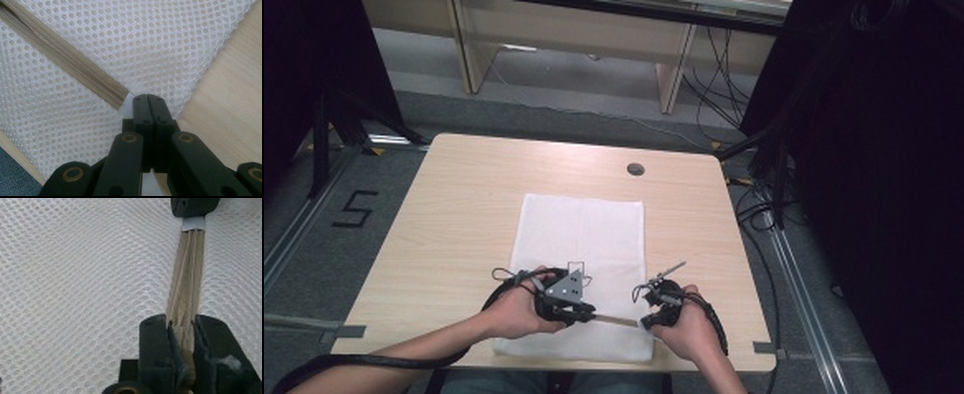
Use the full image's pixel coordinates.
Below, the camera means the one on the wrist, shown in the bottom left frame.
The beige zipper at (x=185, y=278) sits 0.171 m from the camera.
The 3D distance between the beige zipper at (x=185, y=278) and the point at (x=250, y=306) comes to 0.037 m.
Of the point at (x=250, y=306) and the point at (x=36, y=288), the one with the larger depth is the point at (x=36, y=288).
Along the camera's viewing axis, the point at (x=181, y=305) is 0.162 m out.
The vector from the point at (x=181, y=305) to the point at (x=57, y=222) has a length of 0.094 m.
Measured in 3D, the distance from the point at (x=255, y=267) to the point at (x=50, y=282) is 0.109 m.
